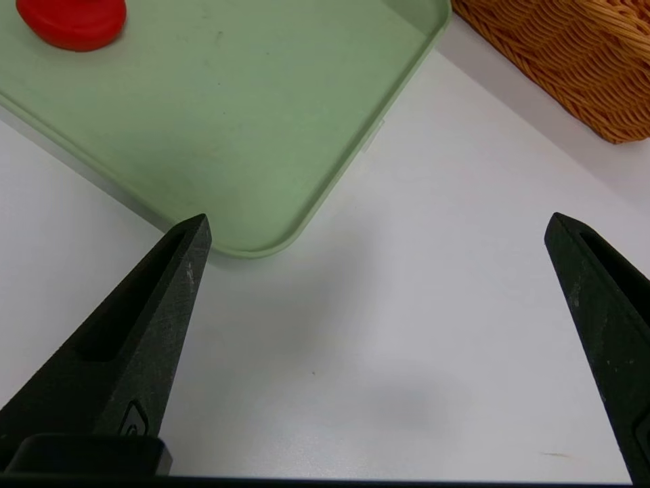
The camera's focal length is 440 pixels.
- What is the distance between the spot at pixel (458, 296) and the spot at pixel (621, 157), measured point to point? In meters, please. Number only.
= 0.21
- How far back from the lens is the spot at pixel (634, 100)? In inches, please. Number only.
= 12
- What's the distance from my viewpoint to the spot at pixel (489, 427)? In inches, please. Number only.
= 9
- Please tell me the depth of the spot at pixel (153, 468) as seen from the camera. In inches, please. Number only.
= 2
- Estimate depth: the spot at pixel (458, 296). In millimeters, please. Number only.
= 260
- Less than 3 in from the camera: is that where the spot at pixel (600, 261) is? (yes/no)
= No
